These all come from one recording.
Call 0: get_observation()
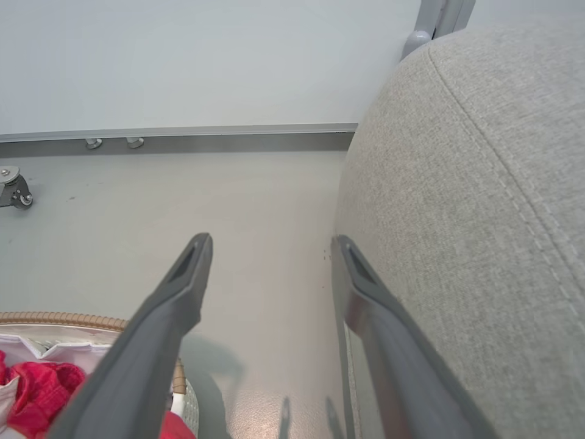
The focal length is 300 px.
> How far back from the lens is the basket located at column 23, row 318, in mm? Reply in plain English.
Relative to the camera, the basket located at column 23, row 318 sits at a depth of 263 mm.
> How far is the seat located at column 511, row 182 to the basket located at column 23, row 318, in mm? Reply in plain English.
The real-world distance between the seat located at column 511, row 182 and the basket located at column 23, row 318 is approximately 398 mm.
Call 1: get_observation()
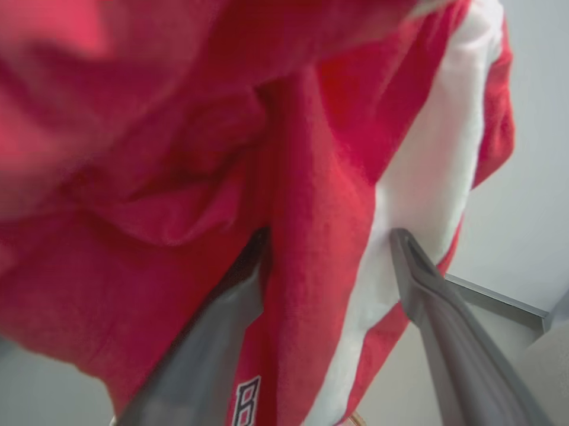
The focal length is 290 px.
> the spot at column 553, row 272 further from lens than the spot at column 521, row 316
no
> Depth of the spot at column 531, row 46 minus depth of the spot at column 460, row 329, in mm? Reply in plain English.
The depth gap between the spot at column 460, row 329 and the farther spot at column 531, row 46 is 328 mm.
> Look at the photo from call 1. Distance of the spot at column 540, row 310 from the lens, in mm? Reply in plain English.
The camera is separated from the spot at column 540, row 310 by 563 mm.
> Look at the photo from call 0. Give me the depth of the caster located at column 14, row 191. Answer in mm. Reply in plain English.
The photo places the caster located at column 14, row 191 at a depth of 510 mm.
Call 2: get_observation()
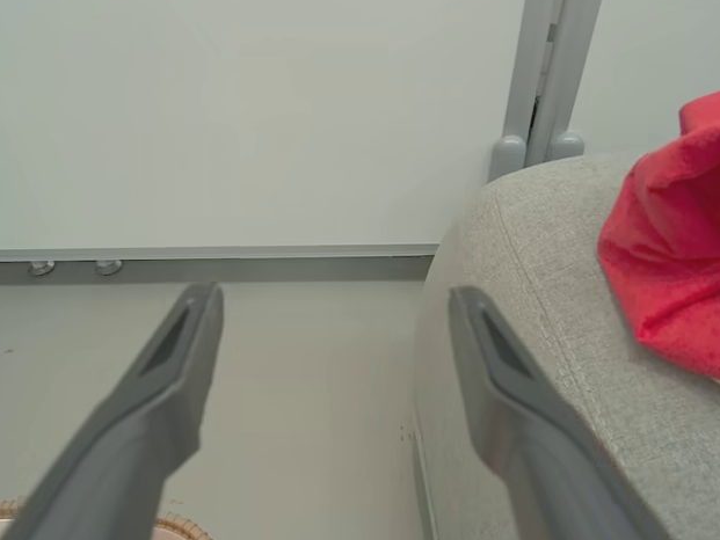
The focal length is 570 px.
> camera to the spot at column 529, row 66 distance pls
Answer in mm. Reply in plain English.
The estimated depth of the spot at column 529, row 66 from the camera is 640 mm.
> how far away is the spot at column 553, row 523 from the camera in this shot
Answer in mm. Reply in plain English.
The range from the camera to the spot at column 553, row 523 is 68 mm.
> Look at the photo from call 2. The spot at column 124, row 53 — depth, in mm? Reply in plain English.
The spot at column 124, row 53 has a depth from the camera of 599 mm.
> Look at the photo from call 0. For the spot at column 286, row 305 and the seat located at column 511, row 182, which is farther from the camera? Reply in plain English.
Depth comparison of the spot at column 286, row 305 and the seat located at column 511, row 182: the farther is the spot at column 286, row 305.
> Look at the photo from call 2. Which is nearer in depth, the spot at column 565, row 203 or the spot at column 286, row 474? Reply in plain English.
Between the spot at column 286, row 474 and the spot at column 565, row 203, the nearer to the camera turns out to be the spot at column 565, row 203.
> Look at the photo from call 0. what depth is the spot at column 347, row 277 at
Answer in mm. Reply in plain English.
The estimated depth of the spot at column 347, row 277 from the camera is 92 mm.
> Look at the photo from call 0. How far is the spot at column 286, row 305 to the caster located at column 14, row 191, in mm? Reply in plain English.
The estimated distance from the caster located at column 14, row 191 to the spot at column 286, row 305 is 558 mm.
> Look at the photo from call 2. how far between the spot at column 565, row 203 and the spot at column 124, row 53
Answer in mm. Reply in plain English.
As the crow flies, the spot at column 565, row 203 to the spot at column 124, row 53 is 491 mm.
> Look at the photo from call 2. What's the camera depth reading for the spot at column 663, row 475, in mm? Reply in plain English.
The depth of the spot at column 663, row 475 is 232 mm.
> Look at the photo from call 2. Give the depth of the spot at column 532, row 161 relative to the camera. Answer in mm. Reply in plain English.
The photo places the spot at column 532, row 161 at a depth of 709 mm.
